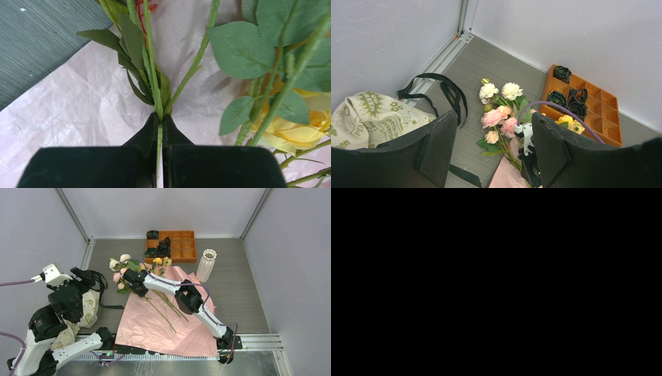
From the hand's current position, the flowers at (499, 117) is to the right.
